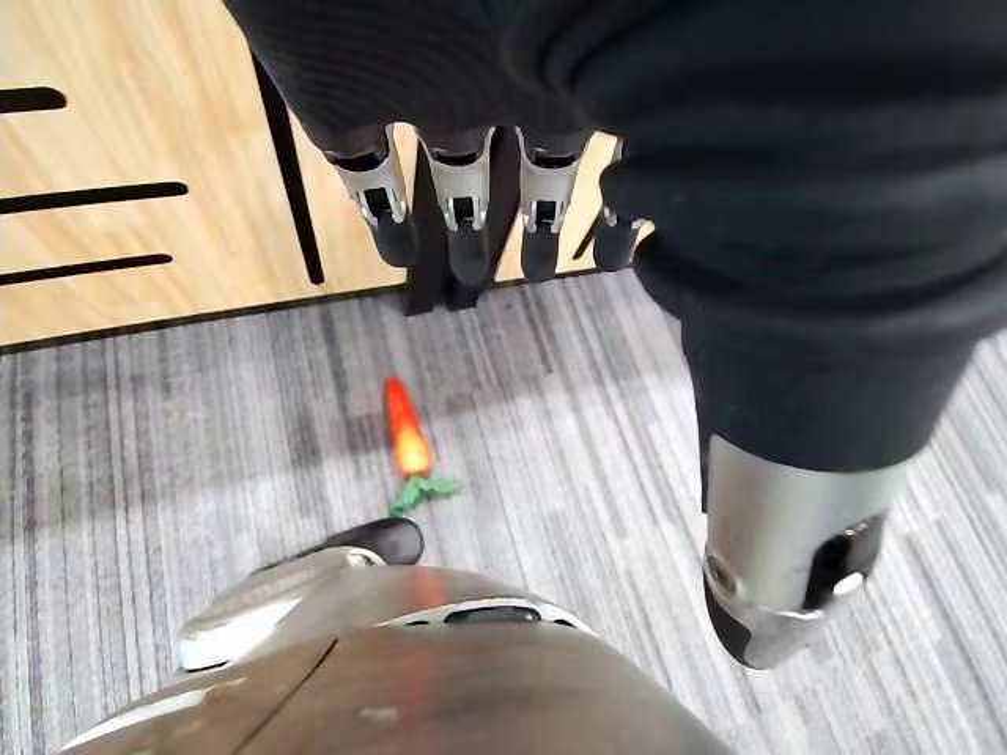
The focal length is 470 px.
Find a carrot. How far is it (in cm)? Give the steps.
Position in the image: (411, 452)
Endpoints: (397, 379), (416, 475)
Size in pixels = √((416 − 397)² + (475 − 379)²) = 98 px
True size ≈ 14.1 cm
Depth = focal length × true size ÷ size in pixels = 470 × 14.1 ÷ 98 = 67.6 cm
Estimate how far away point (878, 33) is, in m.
0.040
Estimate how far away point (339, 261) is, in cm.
56.3
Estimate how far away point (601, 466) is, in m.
0.691
